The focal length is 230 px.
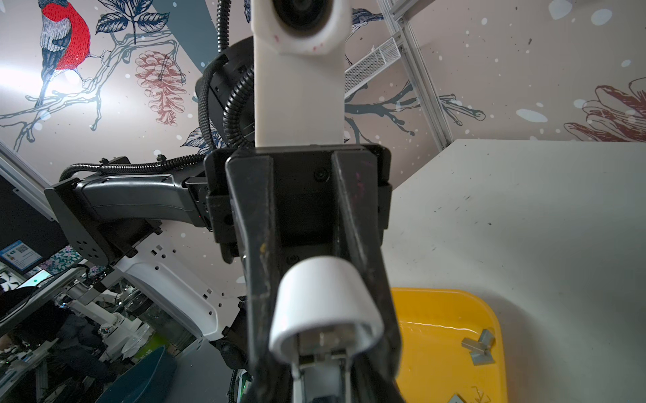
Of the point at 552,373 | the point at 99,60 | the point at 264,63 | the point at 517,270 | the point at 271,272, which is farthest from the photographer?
the point at 99,60

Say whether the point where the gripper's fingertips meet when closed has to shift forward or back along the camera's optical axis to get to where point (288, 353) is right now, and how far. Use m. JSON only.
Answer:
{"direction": "back", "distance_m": 0.042}

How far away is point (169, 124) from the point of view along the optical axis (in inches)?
23.79

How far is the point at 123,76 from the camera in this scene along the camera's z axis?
1.832ft

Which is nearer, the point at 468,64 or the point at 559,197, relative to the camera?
the point at 559,197

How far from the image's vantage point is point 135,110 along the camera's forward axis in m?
0.579

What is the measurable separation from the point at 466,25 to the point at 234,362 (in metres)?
0.844

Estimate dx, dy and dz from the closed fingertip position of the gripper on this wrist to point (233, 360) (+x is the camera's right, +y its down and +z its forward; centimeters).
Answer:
(-15.2, 21.2, 29.5)

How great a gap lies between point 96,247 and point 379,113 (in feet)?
2.415

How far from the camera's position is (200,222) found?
0.234 meters

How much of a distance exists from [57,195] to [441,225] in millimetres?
621

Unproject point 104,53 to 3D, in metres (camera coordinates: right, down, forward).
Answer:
(-0.520, -0.324, 0.540)

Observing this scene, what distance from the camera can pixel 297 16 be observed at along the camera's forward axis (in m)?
0.081

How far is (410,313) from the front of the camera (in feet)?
1.192

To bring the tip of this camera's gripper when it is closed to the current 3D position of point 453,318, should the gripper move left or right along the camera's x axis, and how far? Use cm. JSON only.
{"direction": "right", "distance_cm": 18.9}

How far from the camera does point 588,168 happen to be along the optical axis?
40.6 cm

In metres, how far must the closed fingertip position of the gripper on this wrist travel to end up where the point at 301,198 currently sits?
0.054

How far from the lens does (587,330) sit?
0.257 m

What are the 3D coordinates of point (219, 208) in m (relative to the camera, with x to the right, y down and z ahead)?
(-0.054, 0.005, 0.118)

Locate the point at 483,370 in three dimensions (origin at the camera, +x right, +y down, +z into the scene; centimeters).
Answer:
(19.8, 19.9, 27.8)

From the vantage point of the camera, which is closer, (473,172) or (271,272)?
(271,272)

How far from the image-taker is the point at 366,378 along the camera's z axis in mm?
55

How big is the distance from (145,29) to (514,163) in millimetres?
922

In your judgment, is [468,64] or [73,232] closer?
[73,232]

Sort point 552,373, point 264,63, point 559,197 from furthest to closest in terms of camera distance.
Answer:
point 559,197 > point 552,373 > point 264,63

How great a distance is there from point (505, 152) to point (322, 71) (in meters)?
0.650

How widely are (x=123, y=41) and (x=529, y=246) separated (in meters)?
0.932
